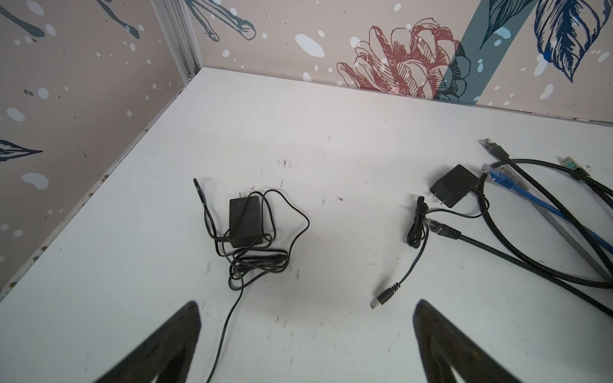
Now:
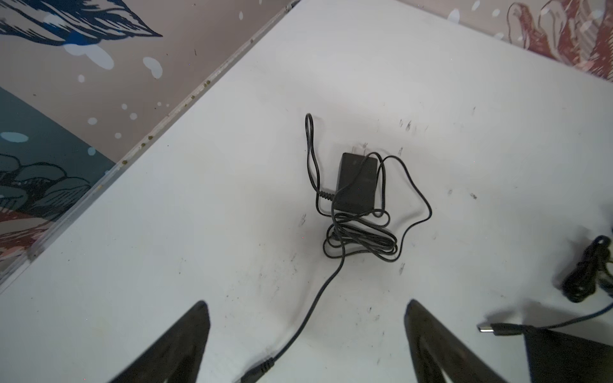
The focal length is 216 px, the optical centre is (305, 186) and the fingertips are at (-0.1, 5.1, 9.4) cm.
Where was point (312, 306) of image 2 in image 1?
[222, 338]
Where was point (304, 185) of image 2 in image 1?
[206, 238]
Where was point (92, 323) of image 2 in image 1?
out of view
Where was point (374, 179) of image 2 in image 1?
[258, 212]
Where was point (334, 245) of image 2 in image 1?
[236, 278]
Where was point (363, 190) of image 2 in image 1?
[251, 223]
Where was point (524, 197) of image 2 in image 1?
[373, 188]
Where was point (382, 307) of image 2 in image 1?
[287, 312]
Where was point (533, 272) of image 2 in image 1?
[388, 237]
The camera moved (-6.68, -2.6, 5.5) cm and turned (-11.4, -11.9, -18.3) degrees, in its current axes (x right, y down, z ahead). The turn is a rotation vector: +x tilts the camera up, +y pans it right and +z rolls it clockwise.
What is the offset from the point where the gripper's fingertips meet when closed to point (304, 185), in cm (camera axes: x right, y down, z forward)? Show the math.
Match in image 1: (206, 238)
Lens distortion: small
Corrected for the turn = (206, 238) rotated by (11.4, 11.9, 18.3) degrees = (253, 169)
Parallax in x = 253 − 304 = -51 px
Pixels from centre = 253 − 305 = -52 px
Depth = (focal length × move right − pixels from centre × move ahead) / parallax = (216 × (-6.68) − (-52) × 5.5) / (-51) = (-1442.88 − (-286)) / (-51) = -1156.88 / (-51) = 22.7 cm
Right of the camera = (x − centre x) × depth / focal length = (304 − 305) × 22.7 / 216 = -0.1 cm
Down from the camera = (y − centre y) × depth / focal length = (185 − 186) × 22.7 / 216 = -0.1 cm
Offset = (right, down, depth) − fingertips = (-0.1, -0.1, 22.7) − (-0.1, 5.1, 9.4) = (0.0, -5.2, 13.3) cm
Would closing now pinch that exact spot? no
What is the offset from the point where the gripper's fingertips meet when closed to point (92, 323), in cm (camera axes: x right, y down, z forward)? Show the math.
Match in image 1: out of view, so can't triangulate
Depth ≈ 17.6 cm
Right of the camera ≈ -17.5 cm
Down from the camera ≈ 10.5 cm
Offset = (right, down, depth) − fingertips = (-17.5, 10.5, 17.6) − (-0.1, 5.1, 9.4) = (-17.4, 5.4, 8.2) cm
Would closing now pinch that exact spot? no
